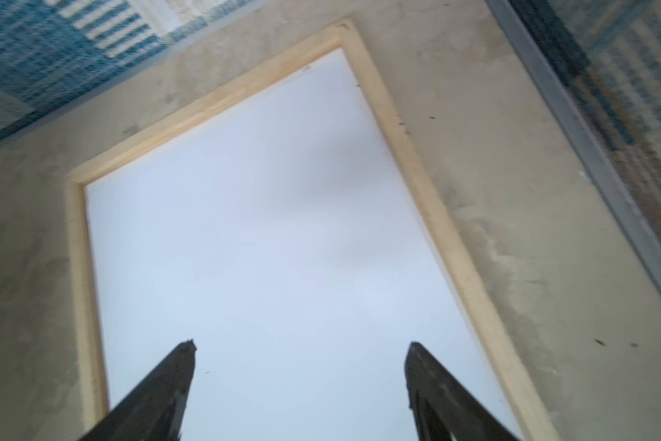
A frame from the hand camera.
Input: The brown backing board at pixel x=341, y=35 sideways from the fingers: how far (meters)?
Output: Right: 0.045 m.
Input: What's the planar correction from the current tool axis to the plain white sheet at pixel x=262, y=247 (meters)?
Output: Left: 0.030 m, down: 0.047 m.
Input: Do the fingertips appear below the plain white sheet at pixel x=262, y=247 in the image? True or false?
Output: True.
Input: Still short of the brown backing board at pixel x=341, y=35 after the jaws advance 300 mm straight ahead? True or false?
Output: False.
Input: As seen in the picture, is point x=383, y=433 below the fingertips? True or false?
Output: True.
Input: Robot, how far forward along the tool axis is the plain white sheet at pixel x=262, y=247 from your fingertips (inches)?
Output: Approximately 5.4 in.
